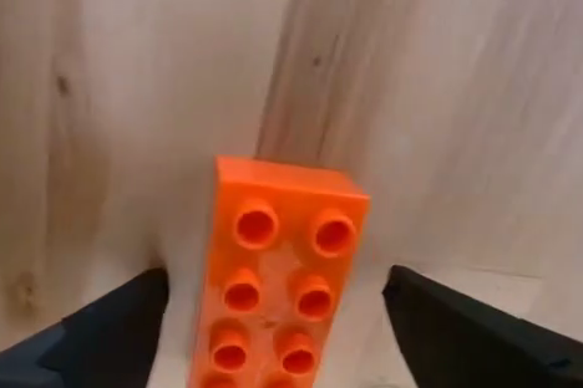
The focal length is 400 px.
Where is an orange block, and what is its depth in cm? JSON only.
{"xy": [289, 210], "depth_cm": 8.2}
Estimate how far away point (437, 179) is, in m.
0.109
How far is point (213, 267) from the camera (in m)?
0.086
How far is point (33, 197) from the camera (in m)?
0.096
